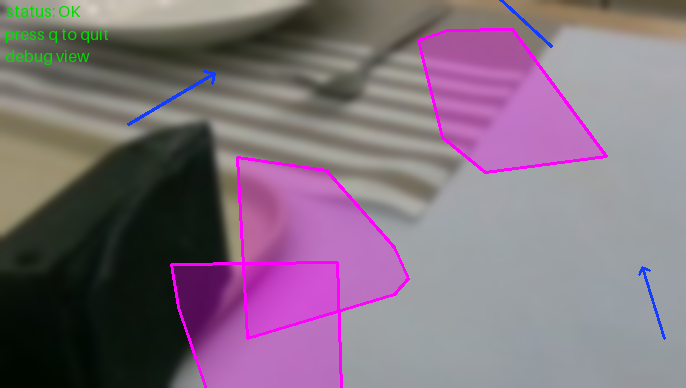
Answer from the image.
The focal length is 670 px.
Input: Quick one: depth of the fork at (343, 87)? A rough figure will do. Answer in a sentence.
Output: The depth of the fork at (343, 87) is 36 cm.
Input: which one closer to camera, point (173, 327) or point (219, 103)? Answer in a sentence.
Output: Of point (219, 103) and point (173, 327), the one nearer the lens is point (173, 327).
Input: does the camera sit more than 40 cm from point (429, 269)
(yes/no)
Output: No.
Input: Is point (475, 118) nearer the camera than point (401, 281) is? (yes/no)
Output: No.
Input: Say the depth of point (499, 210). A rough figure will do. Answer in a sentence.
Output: In camera coordinates, point (499, 210) has a depth of 27 cm.
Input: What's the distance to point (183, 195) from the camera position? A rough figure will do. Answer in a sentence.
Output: Looking through the camera, point (183, 195) is about 9 cm away.
